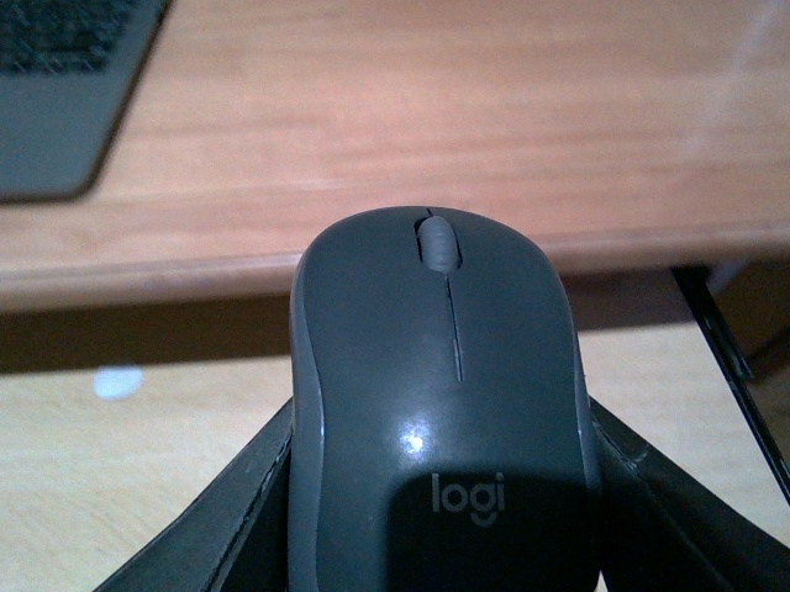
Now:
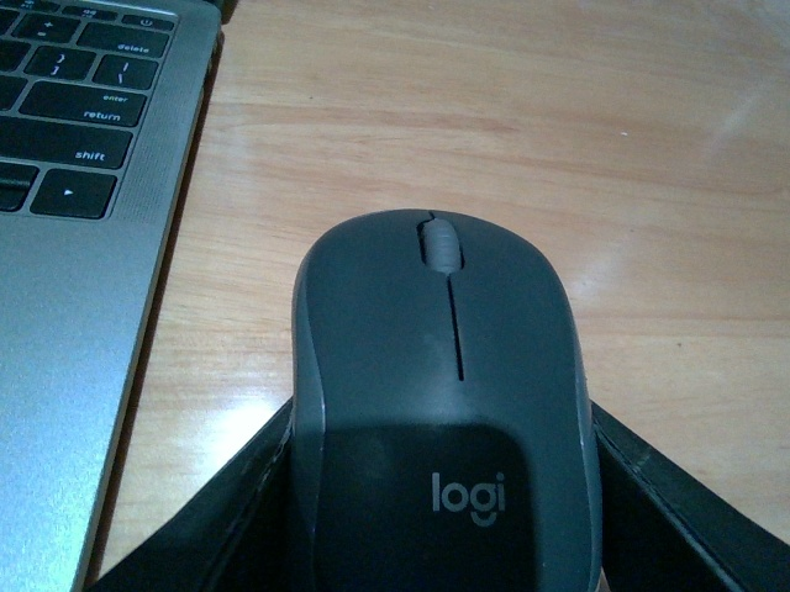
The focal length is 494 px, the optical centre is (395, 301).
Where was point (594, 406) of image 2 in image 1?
on the gripper
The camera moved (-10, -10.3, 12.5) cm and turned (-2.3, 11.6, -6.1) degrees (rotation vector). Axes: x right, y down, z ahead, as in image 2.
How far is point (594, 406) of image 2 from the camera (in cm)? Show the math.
Match in image 1: it moves with the camera, so can't triangulate
Estimated depth ~ 9.4 cm
